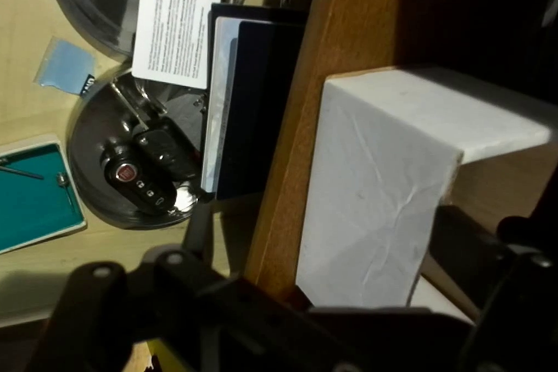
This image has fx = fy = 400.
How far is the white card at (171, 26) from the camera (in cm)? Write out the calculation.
Physical span ≈ 4.6 cm
Opposite edges: (137, 22), (207, 32)
Apparent span = sqrt((207 - 137)^2 + (32 - 22)^2) = 71 px
Depth = focal length * physical span / apparent span = 400 * 4.6 / 71 = 25.9 cm
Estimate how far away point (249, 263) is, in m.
0.27
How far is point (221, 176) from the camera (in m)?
0.29
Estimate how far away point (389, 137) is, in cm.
17.4
